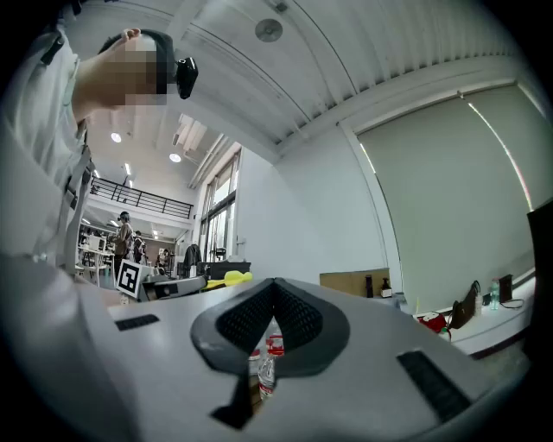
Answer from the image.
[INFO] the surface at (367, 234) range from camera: 1.0 metres
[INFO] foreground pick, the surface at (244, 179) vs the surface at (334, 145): the surface at (334, 145)
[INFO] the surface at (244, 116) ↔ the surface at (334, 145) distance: 1.3 metres
